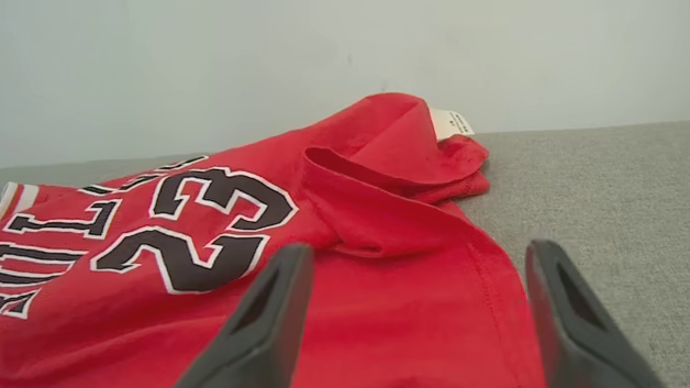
### Can you tell how far the garment at pixel 175,303 is from the camera? (Unit: cm)
Around 25.1 centimetres.

### Is the spot at 212,98 more distant from the camera than 90 centimetres? Return a boolean.
False

### Where along the depth axis is the spot at 444,267, counting from the camera? (Unit: cm)
Somewhere near 24.8 centimetres.

### How far away does the spot at 331,103 sit from the point where this was shot? (Unit: cm)
The spot at 331,103 sits about 60.4 centimetres away.

